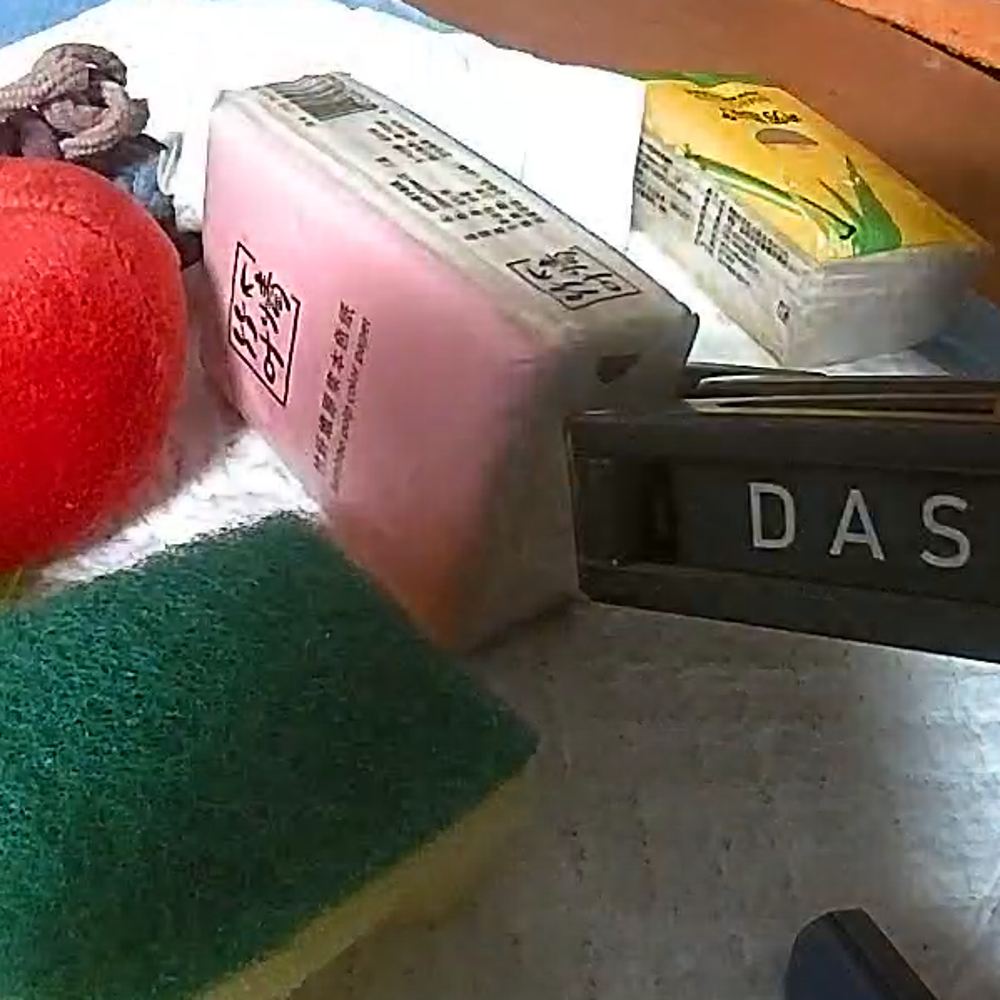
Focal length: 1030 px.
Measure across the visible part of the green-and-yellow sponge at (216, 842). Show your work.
Physical span ≈ 4.1 cm
Opposite edges: (72, 584), (297, 986)
Span in pixels = √((297 − 72)² + (986 − 584)²) = 461 px
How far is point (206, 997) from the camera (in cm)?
7.6
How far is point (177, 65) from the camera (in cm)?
24.4
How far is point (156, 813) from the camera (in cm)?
8.1
